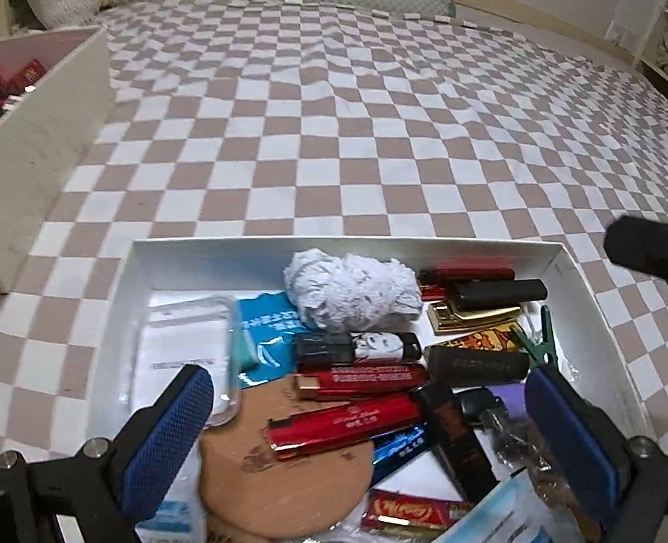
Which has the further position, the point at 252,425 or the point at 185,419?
the point at 252,425

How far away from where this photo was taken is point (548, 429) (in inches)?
3.34

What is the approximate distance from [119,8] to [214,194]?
72.1 centimetres

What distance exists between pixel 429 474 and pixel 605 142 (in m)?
0.621

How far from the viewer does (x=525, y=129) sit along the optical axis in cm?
45.4

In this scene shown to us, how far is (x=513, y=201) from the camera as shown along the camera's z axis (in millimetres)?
349

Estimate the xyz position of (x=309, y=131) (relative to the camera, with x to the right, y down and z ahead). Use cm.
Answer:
(-2.7, -14.6, 37.1)

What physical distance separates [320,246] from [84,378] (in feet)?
0.590

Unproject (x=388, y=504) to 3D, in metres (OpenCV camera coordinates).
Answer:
(0.025, 0.118, 0.161)

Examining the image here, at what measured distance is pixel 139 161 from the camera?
32.2 centimetres

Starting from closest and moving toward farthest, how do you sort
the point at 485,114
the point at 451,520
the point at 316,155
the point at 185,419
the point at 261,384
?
the point at 185,419 → the point at 451,520 → the point at 261,384 → the point at 316,155 → the point at 485,114

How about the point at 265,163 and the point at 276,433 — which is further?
the point at 265,163

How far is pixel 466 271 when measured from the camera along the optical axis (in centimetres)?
25.9

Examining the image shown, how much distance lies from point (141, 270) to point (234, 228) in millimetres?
92

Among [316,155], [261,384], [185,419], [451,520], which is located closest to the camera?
[185,419]

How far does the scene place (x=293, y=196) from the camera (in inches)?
12.41

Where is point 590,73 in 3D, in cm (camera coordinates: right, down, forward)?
(69.9, -55.1, 74.2)

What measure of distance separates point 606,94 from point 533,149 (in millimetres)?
543

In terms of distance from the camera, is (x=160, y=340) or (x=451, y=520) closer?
(x=451, y=520)

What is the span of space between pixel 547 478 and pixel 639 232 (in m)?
0.151

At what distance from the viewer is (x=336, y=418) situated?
0.179 meters

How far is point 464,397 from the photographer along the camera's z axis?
20.3 centimetres

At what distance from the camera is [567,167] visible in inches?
16.33
